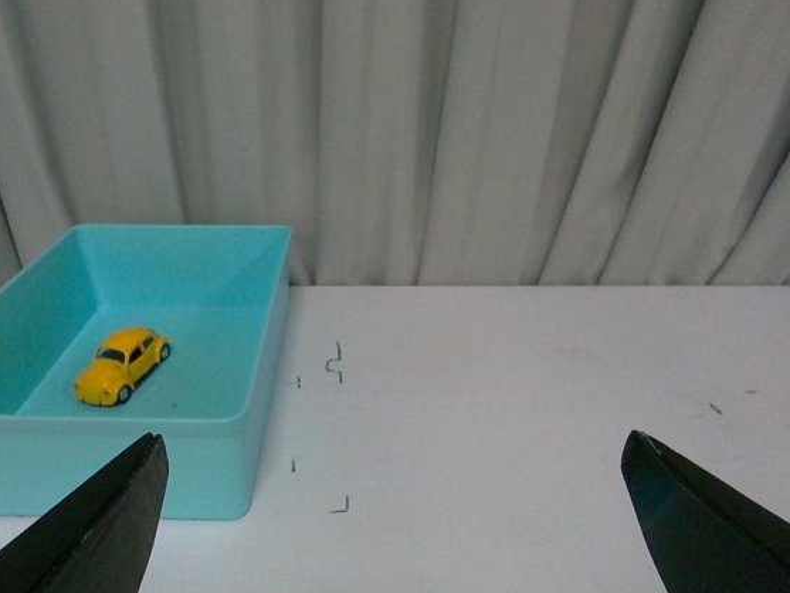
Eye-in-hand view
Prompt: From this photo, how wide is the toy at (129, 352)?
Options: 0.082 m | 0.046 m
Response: 0.046 m

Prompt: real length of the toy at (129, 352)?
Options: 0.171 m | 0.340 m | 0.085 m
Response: 0.085 m

